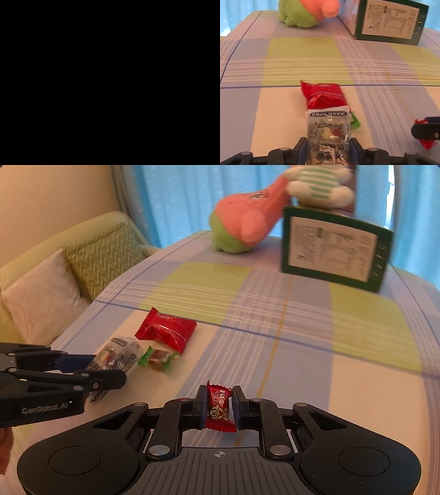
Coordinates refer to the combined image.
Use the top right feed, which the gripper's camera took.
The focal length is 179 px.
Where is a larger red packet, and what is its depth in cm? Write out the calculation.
Position in the image: (323, 95)
Opposite edges: (303, 95), (343, 94)
Size in the image = sqrt((343 - 303)^2 + (95 - 94)^2) = 40 px
Actual size: about 5.4 cm
Distance = focal length * actual size / size in the image = 179 * 5.4 / 40 = 24.2 cm
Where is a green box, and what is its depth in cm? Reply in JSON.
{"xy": [391, 19], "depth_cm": 39.7}
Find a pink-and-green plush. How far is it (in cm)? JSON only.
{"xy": [315, 2], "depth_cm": 38.9}
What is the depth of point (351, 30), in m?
0.441
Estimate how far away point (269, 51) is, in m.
0.343
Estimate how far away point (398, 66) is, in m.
0.350
